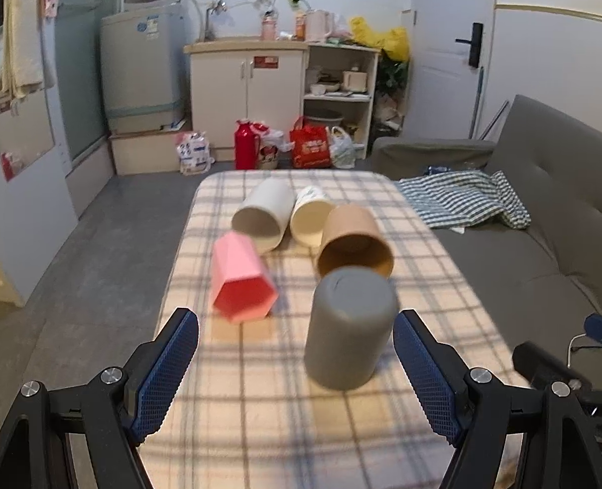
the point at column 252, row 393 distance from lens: 0.256 m
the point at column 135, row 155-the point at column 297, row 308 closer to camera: the point at column 297, row 308
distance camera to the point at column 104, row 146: 1.593 m
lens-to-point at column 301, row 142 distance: 1.795 m
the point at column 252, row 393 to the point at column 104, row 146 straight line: 1.943 m
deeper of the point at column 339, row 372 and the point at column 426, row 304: the point at column 426, row 304
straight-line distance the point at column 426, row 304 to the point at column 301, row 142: 1.603 m
